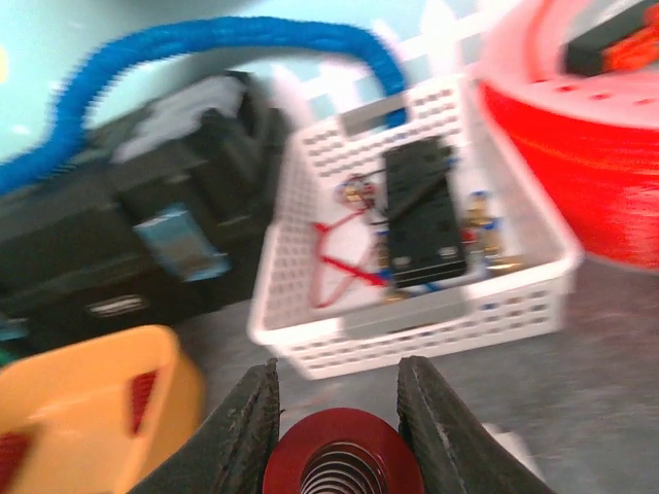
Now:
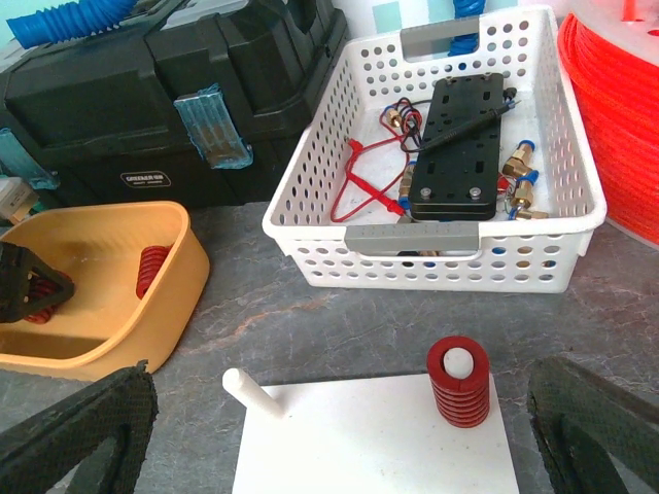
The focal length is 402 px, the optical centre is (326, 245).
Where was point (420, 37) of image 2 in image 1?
[356, 119]
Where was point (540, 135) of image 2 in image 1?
[486, 183]
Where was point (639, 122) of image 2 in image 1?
[576, 163]
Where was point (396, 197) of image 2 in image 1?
[375, 269]
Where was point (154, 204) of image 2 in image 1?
[133, 331]
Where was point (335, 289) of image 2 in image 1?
[337, 378]
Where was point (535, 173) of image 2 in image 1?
[494, 220]
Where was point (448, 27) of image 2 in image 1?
[380, 105]
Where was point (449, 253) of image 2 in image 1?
[445, 320]
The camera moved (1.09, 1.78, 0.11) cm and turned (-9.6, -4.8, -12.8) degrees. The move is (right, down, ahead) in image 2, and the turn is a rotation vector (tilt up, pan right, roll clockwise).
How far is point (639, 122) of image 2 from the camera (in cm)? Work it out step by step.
Same point in image 1: (576, 163)
Lens distortion: small
Corrected for the turn = (576, 163) rotated by (9.6, 4.8, 12.8) degrees = (658, 152)
Disparity in y = 152 - 122 = 30 px
Pixels from centre = 152 - 245 = -93 px
Depth = (focal length * move down - pixels from centre * move ahead) / disparity = (402 * 1.78 - (-93) * 0.11) / 30 = (715.56 - (-10.23)) / 30 = 725.79 / 30 = 24.2 cm
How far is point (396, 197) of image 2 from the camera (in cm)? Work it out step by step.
Same point in image 1: (375, 269)
Lens distortion: small
Corrected for the turn = (375, 269) rotated by (9.6, 4.8, 12.8) degrees = (410, 216)
Disparity in y = 216 - 197 = 19 px
Pixels from centre = 216 - 245 = -29 px
Depth = (focal length * move down - pixels from centre * move ahead) / disparity = (402 * 1.78 - (-29) * 0.11) / 19 = (715.56 - (-3.19)) / 19 = 718.75 / 19 = 37.8 cm
